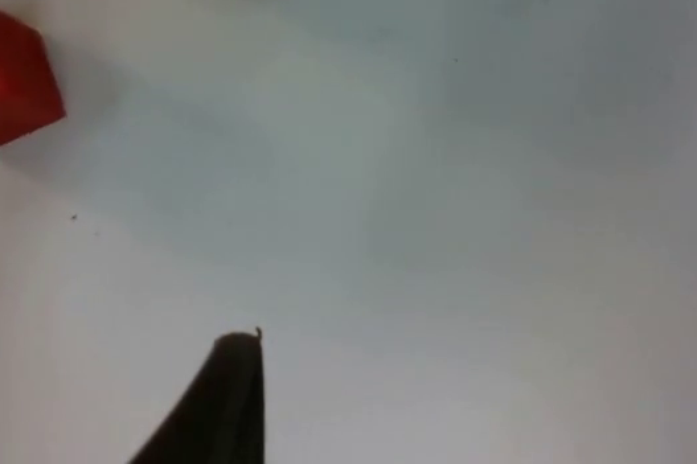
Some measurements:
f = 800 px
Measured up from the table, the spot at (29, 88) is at 30 mm.
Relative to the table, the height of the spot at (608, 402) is 0 mm.
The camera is 357 mm above the table.
